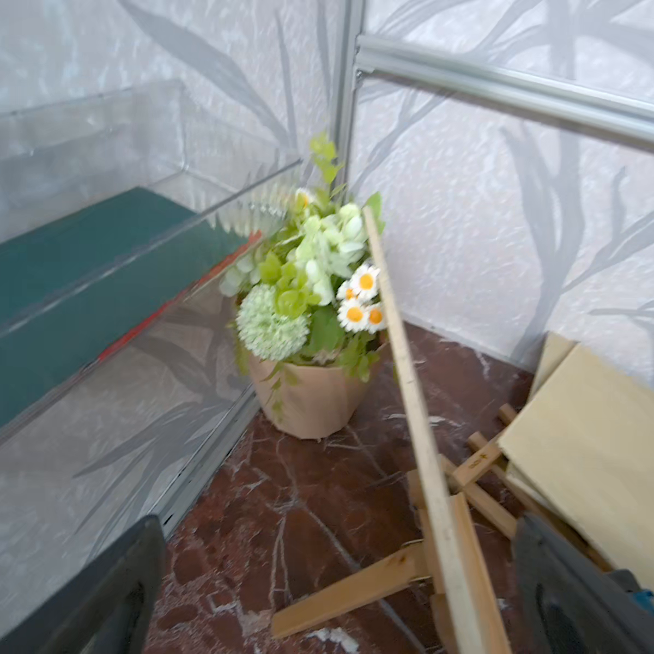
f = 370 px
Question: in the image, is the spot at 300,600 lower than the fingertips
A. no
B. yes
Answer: B

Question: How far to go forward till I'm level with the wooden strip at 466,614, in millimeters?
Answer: 14 mm

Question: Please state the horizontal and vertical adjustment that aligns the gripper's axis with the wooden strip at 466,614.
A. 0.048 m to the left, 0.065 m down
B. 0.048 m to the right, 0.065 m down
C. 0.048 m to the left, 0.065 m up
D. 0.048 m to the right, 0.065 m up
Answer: B

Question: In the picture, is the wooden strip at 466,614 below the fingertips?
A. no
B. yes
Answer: B

